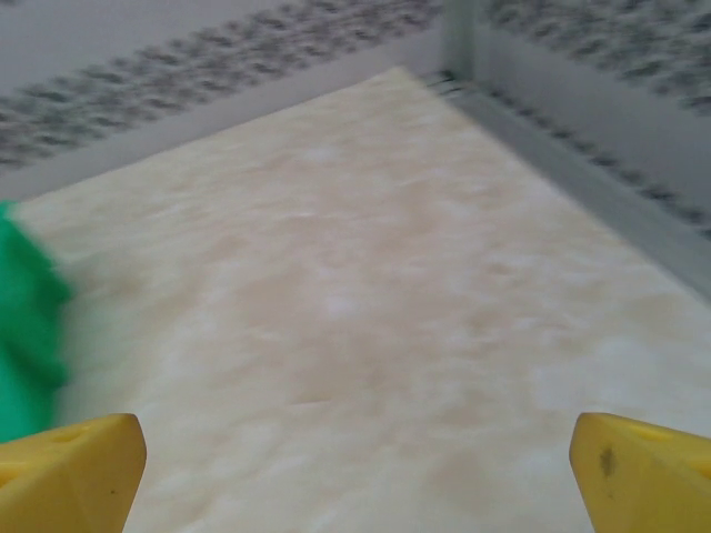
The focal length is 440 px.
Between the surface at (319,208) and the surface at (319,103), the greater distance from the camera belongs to the surface at (319,103).
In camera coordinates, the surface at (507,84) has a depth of 0.489 metres.
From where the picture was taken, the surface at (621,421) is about 0.083 metres away.
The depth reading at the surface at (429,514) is 0.194 metres.
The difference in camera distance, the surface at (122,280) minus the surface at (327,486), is 0.143 metres.
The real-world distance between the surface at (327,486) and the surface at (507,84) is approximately 0.459 metres.
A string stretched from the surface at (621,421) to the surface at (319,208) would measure 0.310 metres.
